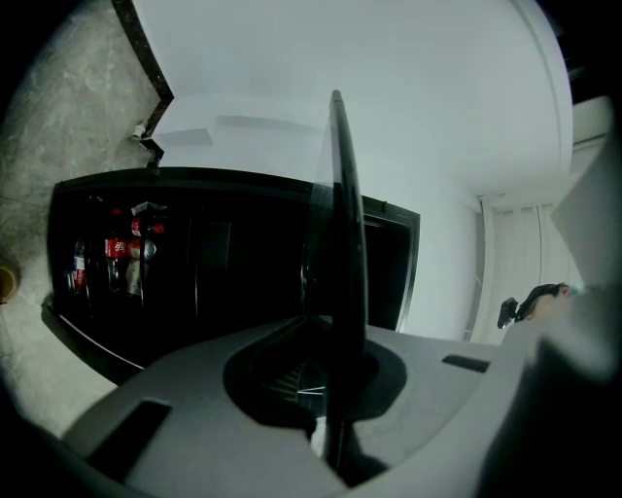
<question>How far is the surface at (402, 263) from me, looking through this camera?</question>
<answer>It's 26.2 cm away.</answer>
<question>Where in the image do you see a shelf, and how far from the camera (in cm)?</question>
<answer>(262, 255), 46.1 cm</answer>
<question>How far is the surface at (371, 189) to the surface at (283, 166)?</question>
<answer>Looks like 43.1 cm.</answer>
